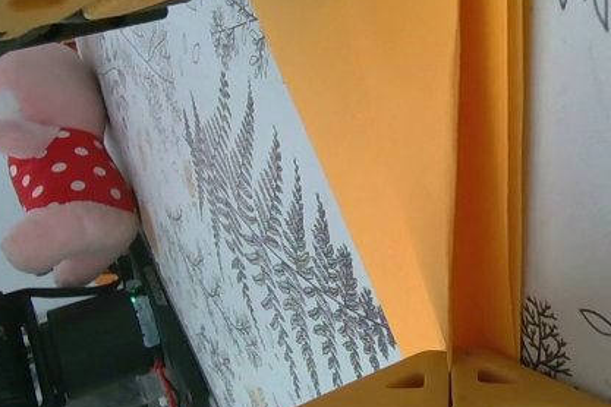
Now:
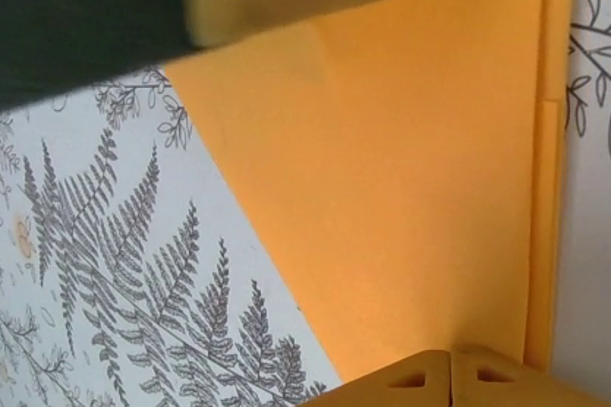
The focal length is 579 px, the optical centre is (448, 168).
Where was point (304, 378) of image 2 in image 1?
[356, 284]
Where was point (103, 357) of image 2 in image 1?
[239, 280]
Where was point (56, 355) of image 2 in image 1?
[214, 280]
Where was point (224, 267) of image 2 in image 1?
[298, 183]
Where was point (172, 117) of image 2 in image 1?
[256, 49]
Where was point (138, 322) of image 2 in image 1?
[254, 245]
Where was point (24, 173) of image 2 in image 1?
[184, 123]
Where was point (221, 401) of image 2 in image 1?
[308, 313]
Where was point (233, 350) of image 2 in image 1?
[310, 263]
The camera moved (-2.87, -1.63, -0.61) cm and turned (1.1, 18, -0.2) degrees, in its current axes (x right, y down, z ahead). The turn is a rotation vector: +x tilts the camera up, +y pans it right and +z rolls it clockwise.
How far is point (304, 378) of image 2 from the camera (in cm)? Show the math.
In image 1: (356, 284)
Lens distortion: small
With the camera's turn undone = (356, 284) rotated by (-1.1, -18, 0.2) degrees = (151, 308)
Disparity in x = 151 − 304 = -153 px
Pixels from centre = 151 − 448 = -297 px
Depth = (focal length × move right − pixels from centre × move ahead) ÷ disparity = (579 × (-2.87) − (-297) × (-0.61)) ÷ (-153) = (-1661.73 − 181.17) ÷ (-153) = -1842.9 ÷ (-153) = 12.0 cm
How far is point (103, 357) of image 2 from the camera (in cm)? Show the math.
In image 1: (239, 280)
Lens distortion: small
With the camera's turn undone = (239, 280) rotated by (-1.1, -18, 0.2) degrees = (-4, 313)
Disparity in x = -4 − 103 = -107 px
Pixels from centre = -4 − 448 = -452 px
Depth = (focal length × move right − pixels from centre × move ahead) ÷ disparity = (579 × (-2.87) − (-452) × (-0.61)) ÷ (-107) = (-1661.73 − 275.72) ÷ (-107) = -1937.45 ÷ (-107) = 18.1 cm
